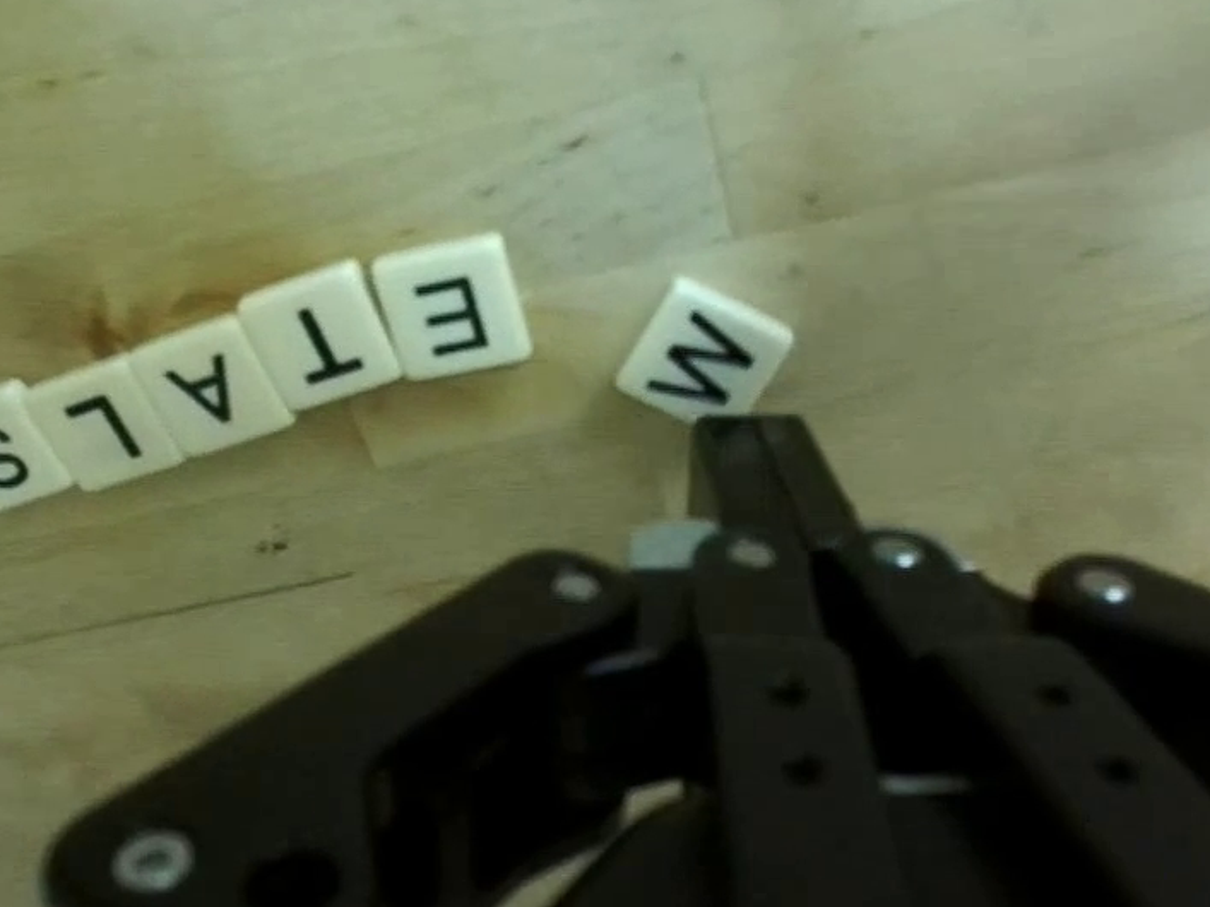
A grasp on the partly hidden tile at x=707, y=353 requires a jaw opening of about 2 centimeters.
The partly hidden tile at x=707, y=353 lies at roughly 18 centimeters from the camera.
